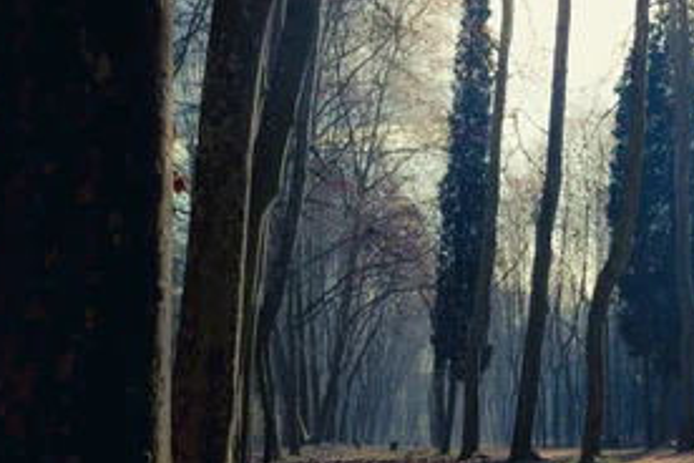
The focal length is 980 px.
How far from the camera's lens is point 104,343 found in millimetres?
3049

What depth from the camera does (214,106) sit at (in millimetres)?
8490

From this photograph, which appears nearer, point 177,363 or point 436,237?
point 177,363

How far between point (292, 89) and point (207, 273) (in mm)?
2948

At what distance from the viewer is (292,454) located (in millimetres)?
29495

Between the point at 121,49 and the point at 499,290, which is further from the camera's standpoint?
the point at 499,290

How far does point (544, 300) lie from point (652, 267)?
55.8 ft

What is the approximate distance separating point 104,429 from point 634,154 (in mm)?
16746

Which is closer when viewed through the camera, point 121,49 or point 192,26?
point 121,49

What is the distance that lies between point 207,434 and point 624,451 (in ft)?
76.8

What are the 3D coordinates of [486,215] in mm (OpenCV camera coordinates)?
(3392, -389, 23592)

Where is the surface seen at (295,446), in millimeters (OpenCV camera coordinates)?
(-1573, 6698, 30545)

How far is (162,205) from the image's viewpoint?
10.6ft

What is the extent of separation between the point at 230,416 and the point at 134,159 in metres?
5.72

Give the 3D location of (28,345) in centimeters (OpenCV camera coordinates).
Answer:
(-93, 34, 298)

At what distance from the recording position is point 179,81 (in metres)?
26.7

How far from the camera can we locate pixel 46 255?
9.88 ft

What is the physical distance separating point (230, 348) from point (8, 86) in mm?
5610

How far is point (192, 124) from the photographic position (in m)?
29.1

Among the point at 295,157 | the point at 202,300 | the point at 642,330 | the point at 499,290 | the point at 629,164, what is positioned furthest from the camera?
the point at 499,290

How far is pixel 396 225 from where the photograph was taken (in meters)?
30.9

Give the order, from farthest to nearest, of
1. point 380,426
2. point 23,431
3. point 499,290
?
1. point 380,426
2. point 499,290
3. point 23,431

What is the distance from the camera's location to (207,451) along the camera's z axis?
336 inches
